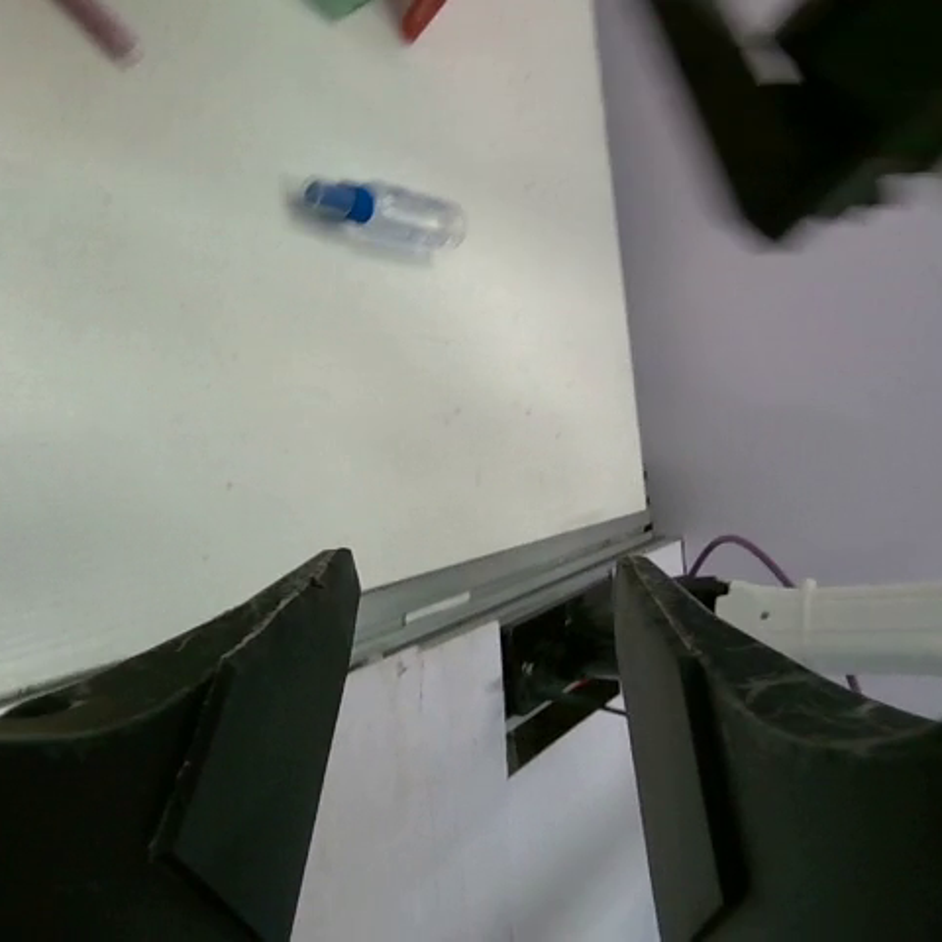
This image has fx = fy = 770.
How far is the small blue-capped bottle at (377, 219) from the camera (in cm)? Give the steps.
Real span ≈ 4.1 cm
Endpoints: (373, 245), (385, 183)
Span in pixels = √((385 - 373)² + (245 - 183)²) = 63 px
Distance = focal length × real span / span in pixels = 770 × 4.1 / 63 = 50.1 cm
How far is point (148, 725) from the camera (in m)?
0.067
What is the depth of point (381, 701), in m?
0.461
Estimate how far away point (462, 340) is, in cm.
56.4
